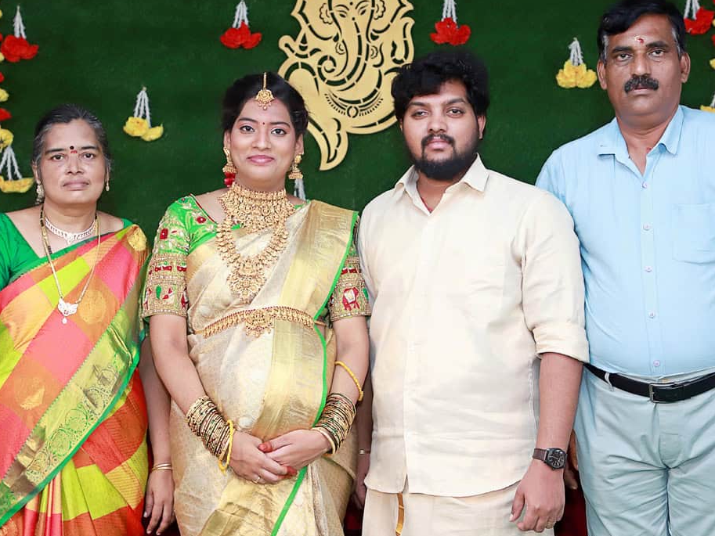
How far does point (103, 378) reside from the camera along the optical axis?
225 cm

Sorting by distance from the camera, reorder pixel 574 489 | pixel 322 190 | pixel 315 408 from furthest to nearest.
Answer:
pixel 322 190 > pixel 574 489 > pixel 315 408

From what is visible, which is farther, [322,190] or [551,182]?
[322,190]

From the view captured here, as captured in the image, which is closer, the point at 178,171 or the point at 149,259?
the point at 149,259

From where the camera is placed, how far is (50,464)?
7.11ft

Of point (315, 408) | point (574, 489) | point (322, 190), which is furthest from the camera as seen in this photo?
point (322, 190)

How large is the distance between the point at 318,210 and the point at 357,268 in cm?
20

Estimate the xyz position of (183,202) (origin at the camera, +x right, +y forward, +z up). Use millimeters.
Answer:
(-459, 2235, 174)

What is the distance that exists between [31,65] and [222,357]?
5.63 feet

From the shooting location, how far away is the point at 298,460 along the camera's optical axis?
2001 mm

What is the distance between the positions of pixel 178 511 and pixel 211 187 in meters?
1.42

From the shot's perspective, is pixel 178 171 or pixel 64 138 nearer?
pixel 64 138

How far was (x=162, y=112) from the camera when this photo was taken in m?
3.17

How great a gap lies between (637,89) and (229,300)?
1.18 m

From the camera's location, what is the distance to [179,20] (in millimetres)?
3165

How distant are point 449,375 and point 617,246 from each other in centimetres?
55

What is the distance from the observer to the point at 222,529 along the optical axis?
6.62 ft

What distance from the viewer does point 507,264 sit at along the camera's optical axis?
80.7 inches

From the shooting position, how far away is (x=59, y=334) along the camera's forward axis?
225 cm

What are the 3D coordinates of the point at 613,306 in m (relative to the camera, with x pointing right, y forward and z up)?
(0.65, 2.11, -0.10)

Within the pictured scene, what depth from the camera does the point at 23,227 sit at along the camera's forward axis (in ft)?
7.73

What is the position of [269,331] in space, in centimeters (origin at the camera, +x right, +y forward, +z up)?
(-22, 210, -16)

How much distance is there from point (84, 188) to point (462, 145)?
3.39 feet
